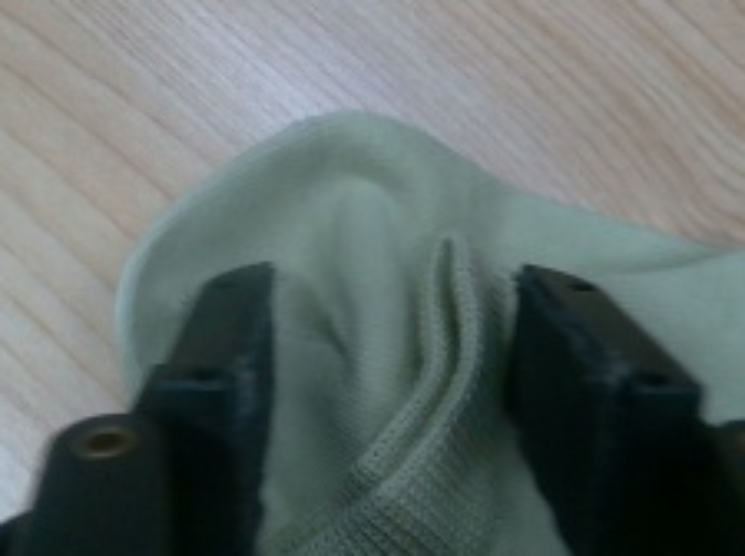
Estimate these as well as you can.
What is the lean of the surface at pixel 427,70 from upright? 90°
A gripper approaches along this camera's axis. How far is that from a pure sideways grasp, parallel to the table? 73°
